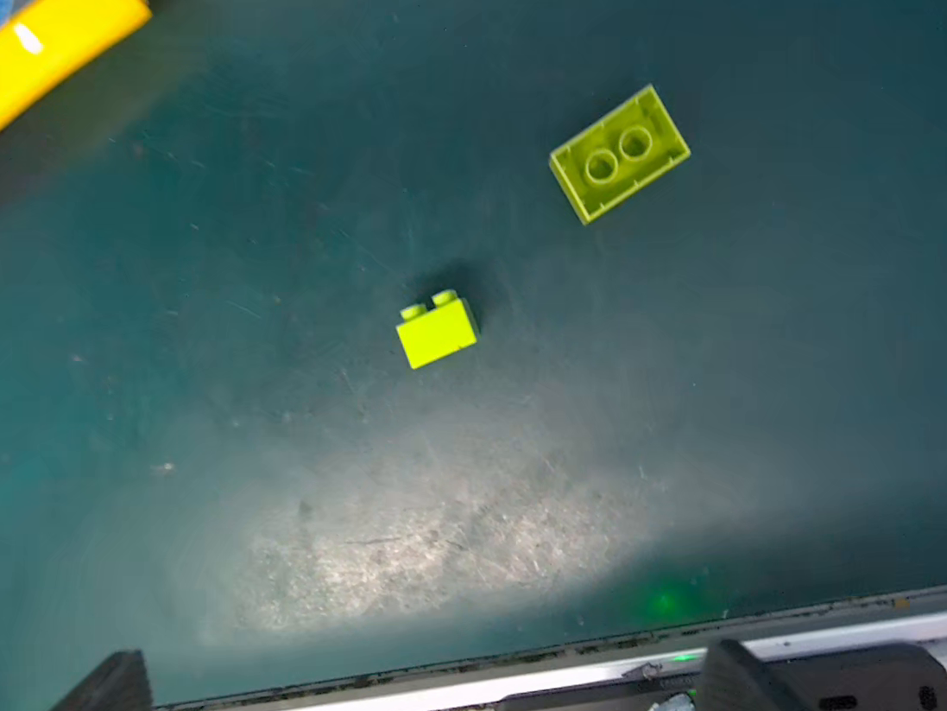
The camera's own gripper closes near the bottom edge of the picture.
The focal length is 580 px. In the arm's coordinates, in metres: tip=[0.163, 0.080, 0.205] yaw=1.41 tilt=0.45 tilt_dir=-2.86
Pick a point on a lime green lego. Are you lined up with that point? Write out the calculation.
Lime green lego: pixel (632, 145)
Going straight down, the gripper lands at: (475, 432)
Error right in the picture ≈ 0.068 m
Error up in the picture ≈ 0.123 m
Picture right, in the arm's axes = (cos(yaw), sin(yaw)) = (cos(1.41), sin(1.41)) = (0.160, 0.987)
Picture up, in the arm's axes = (-sin(yaw), cos(yaw)) = (-0.987, 0.160)
Move = error right × picture right + error up × picture up = 0.068 × (0.160, 0.987) + 0.123 × (-0.987, 0.160) = (-0.111, 0.087) m
New position = tip + move = (0.163, 0.080) + (-0.111, 0.087) = (0.052, 0.167) m
Length of the move = √((-0.111)² + 0.087²) = 0.141 m
Lined up (within 0.02 m)? 0.141 ≥ 0.02, so no
